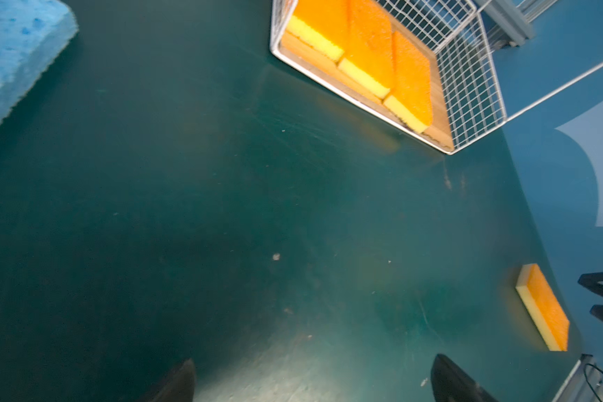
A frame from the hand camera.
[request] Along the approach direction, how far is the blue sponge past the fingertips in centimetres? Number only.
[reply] 9.4
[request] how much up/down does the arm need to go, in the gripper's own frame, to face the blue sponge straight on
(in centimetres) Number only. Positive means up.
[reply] 12.1
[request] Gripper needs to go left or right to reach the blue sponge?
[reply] left
